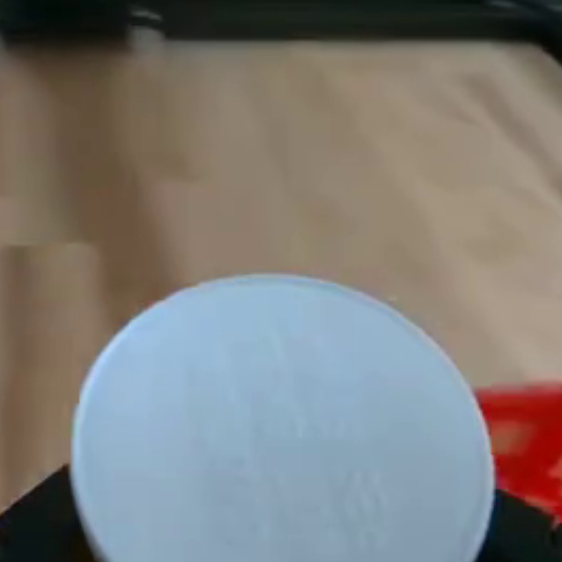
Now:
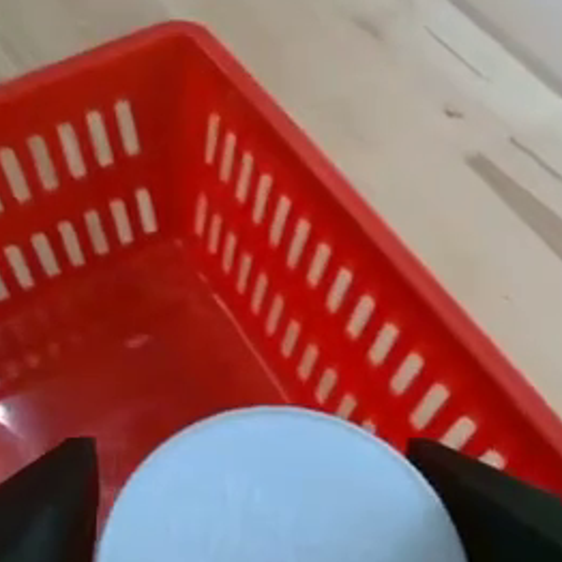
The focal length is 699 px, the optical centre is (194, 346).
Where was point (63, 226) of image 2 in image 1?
hidden
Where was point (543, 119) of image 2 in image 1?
out of view
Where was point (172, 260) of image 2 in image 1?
hidden
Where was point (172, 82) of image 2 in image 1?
out of view
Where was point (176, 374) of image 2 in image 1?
out of view
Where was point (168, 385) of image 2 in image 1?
out of view
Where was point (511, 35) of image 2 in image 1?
out of view
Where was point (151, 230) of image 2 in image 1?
hidden
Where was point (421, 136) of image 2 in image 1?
out of view
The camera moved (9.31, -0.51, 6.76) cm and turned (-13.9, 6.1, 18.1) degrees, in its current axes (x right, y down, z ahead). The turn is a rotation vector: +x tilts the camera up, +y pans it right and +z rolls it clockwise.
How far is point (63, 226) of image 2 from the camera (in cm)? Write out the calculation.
Same point in image 1: hidden, so can't triangulate
Depth ≈ 16.9 cm
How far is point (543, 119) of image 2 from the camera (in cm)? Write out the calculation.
Same point in image 1: out of view, so can't triangulate
Depth ≈ 21.3 cm
